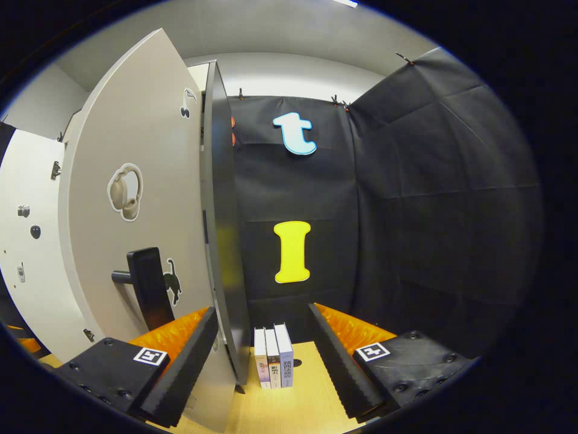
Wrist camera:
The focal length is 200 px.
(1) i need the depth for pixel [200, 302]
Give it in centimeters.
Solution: 24.7 cm
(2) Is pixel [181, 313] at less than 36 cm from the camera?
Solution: yep
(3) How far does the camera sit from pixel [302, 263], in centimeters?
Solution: 82.8 cm
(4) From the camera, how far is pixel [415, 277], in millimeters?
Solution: 594 mm
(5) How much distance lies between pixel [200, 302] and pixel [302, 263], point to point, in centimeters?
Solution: 61.9 cm
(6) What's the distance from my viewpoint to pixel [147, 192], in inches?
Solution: 6.1 in
